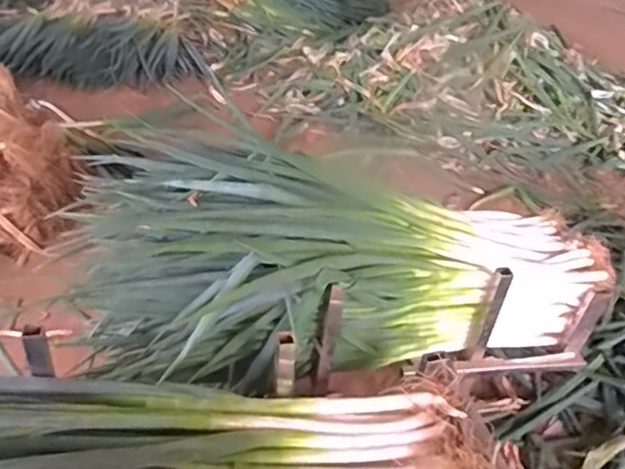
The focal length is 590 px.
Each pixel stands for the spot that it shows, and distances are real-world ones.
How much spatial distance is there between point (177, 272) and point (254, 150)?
0.292 metres

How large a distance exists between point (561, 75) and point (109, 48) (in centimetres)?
172.5

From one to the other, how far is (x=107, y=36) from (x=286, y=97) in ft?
2.530

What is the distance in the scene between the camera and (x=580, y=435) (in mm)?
1185

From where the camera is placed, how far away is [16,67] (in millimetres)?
2275

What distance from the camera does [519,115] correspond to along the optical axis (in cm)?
210.9

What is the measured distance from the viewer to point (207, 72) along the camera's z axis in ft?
8.029

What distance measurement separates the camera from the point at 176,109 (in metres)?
2.205

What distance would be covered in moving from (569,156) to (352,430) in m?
1.523

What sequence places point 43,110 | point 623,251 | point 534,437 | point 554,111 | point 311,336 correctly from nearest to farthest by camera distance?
point 311,336 < point 534,437 < point 623,251 < point 43,110 < point 554,111

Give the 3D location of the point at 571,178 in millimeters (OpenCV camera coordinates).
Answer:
(851, -183, 1953)

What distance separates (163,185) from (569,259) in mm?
754

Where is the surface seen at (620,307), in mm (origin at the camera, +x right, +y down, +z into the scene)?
(725, 172, 1399)

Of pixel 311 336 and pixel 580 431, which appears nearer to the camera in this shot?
pixel 311 336

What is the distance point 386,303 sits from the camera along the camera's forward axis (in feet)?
3.252

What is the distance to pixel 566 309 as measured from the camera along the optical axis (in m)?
1.125

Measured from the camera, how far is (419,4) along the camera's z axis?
7.603ft

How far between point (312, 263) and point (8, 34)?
2.135 meters

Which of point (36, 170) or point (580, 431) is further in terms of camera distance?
point (36, 170)

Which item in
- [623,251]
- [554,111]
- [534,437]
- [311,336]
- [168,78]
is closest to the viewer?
[311,336]

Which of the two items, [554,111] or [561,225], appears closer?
[561,225]

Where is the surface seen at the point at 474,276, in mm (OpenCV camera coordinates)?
(280, 73, 1026)

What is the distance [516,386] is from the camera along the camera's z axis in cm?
124.0
